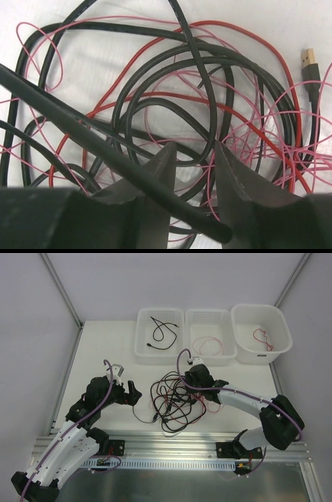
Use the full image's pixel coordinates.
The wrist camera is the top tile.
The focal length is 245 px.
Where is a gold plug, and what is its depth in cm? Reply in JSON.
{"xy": [307, 62], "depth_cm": 18.7}
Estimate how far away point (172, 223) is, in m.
0.213
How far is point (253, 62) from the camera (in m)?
0.182
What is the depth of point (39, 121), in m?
0.228
